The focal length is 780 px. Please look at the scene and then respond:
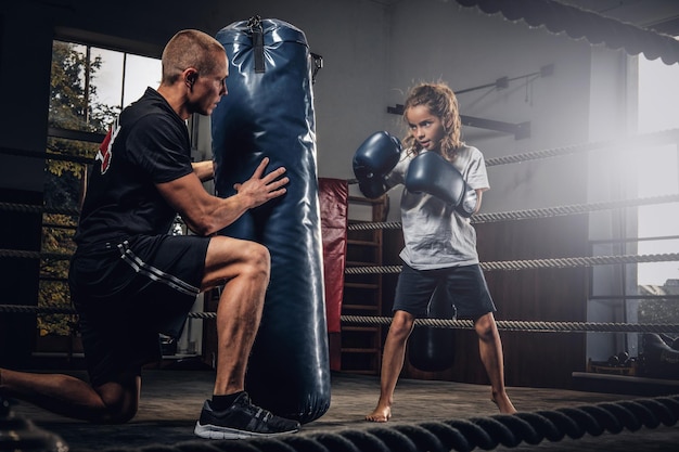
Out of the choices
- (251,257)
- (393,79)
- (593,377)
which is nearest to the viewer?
(251,257)

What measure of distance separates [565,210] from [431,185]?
543mm

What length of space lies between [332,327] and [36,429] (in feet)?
10.7

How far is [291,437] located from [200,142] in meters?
4.86

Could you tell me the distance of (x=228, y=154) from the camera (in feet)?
6.15

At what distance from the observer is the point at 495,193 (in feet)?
18.0

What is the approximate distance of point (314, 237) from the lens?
188 centimetres

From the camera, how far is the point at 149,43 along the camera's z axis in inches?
208

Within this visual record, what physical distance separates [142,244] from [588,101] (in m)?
3.84

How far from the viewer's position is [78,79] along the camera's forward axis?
545cm

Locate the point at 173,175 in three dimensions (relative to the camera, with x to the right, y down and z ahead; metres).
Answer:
(-0.37, -0.11, 1.72)

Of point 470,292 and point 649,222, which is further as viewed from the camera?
point 649,222

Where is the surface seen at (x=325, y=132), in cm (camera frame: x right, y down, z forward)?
(-11, -74, 622)

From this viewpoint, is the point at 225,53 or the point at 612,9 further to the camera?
the point at 612,9

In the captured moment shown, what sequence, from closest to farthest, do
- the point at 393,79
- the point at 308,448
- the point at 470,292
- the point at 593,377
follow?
the point at 308,448, the point at 470,292, the point at 593,377, the point at 393,79

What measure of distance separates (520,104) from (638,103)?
84 cm

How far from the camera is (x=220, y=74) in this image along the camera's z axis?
1830 mm

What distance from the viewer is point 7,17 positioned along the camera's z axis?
187 inches

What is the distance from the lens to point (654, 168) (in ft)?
15.4

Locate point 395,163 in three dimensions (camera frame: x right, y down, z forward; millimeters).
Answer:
(180, -202, 2521)

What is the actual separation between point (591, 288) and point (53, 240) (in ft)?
12.5

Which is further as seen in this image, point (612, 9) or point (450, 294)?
point (612, 9)

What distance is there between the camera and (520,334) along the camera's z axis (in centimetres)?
511
